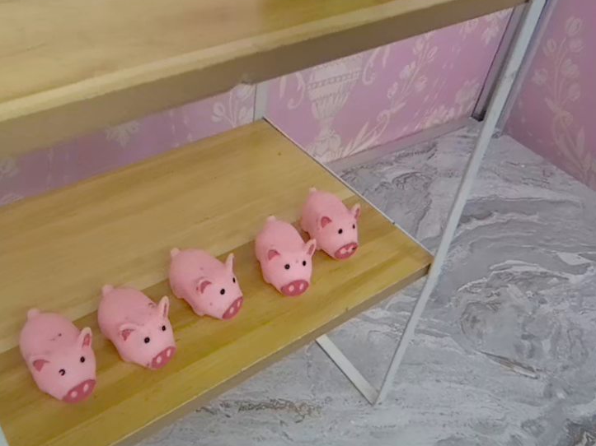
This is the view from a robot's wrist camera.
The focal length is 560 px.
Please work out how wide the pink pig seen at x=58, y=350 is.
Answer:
~4.0 cm
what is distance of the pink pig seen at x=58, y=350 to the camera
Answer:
~27.4 cm
